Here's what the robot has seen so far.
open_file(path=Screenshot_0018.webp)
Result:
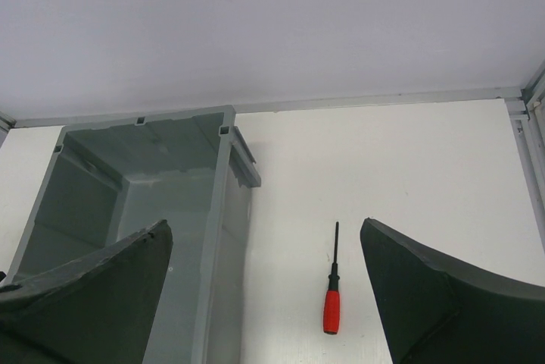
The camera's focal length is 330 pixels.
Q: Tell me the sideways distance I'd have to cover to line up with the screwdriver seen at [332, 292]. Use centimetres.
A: That's 8.7 cm right.
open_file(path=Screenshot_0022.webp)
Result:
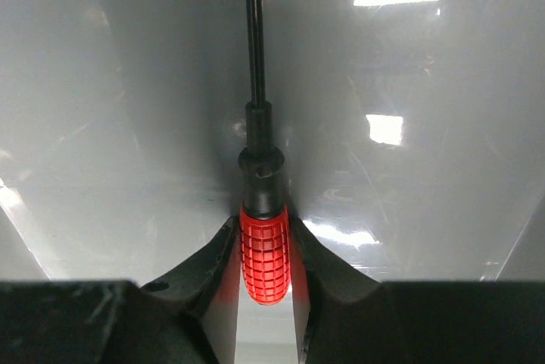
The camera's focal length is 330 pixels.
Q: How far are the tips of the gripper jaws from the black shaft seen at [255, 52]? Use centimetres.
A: 7.6 cm.
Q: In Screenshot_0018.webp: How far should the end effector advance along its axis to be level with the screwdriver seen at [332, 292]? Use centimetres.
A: Around 9.3 cm to go.
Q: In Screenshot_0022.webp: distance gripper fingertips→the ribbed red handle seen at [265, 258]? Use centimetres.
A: approx 1.8 cm
